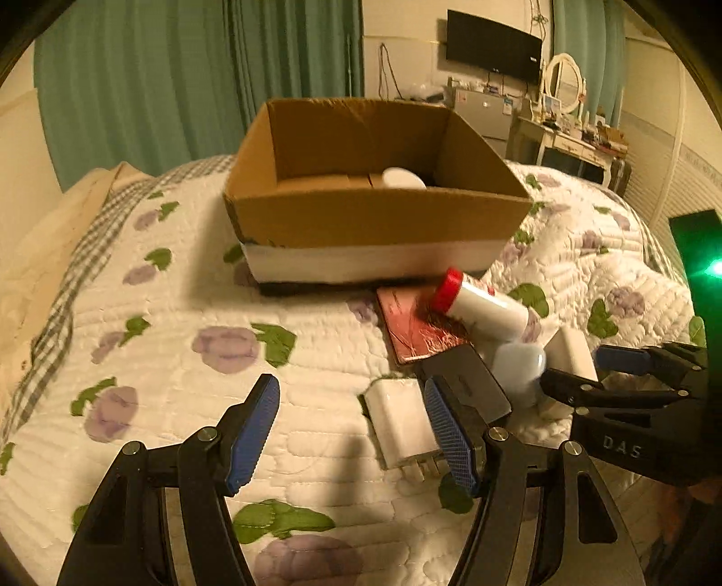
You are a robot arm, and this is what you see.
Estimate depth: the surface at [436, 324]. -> The estimated depth of the surface at [436, 324] from the camera is 8.2 in.
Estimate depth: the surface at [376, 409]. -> The estimated depth of the surface at [376, 409] from the camera is 6.4 in.
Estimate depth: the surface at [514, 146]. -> The estimated depth of the surface at [514, 146] from the camera is 60.9 in.
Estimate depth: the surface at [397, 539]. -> The estimated depth of the surface at [397, 539] from the camera is 4.1 in.
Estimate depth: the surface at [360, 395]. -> The estimated depth of the surface at [360, 395] from the camera is 6.9 in.
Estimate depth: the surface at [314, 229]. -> The estimated depth of the surface at [314, 229] from the camera is 6.6 in.
